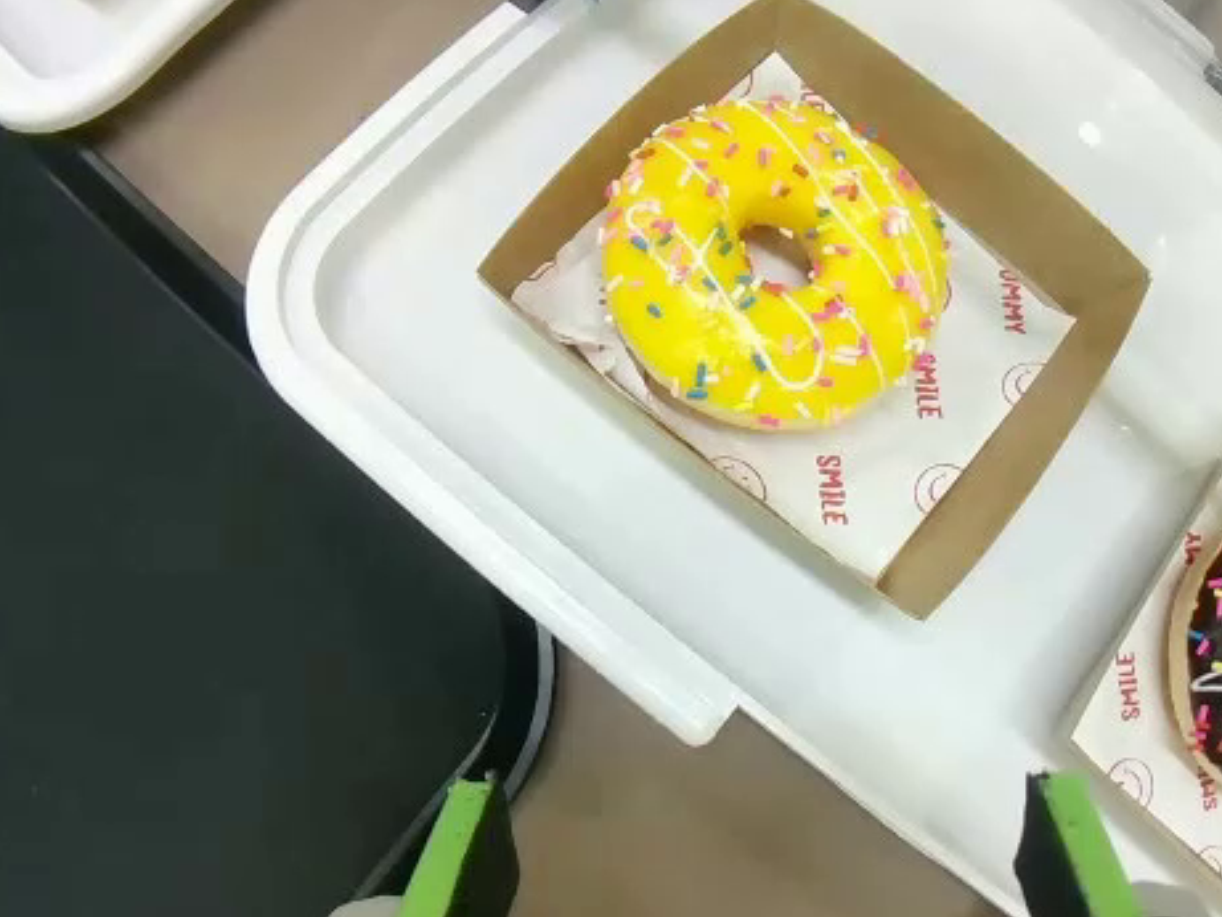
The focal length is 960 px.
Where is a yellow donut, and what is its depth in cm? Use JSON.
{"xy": [762, 356], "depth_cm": 23.1}
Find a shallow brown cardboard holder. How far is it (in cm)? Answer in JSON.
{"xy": [968, 165], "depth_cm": 26.4}
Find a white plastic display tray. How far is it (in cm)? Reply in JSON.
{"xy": [385, 337], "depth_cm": 24.5}
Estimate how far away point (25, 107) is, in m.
0.224
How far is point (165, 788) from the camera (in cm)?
22.7
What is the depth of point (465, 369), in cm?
24.9
